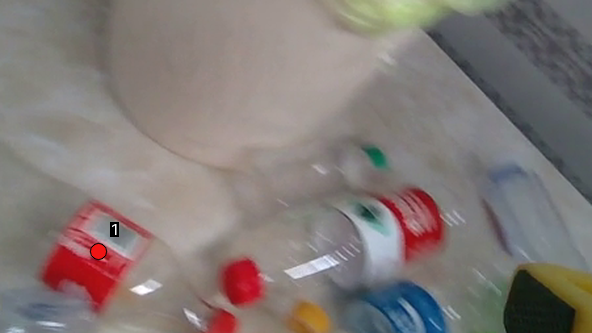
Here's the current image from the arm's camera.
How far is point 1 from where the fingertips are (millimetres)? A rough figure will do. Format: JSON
{"answer_mm": 243}

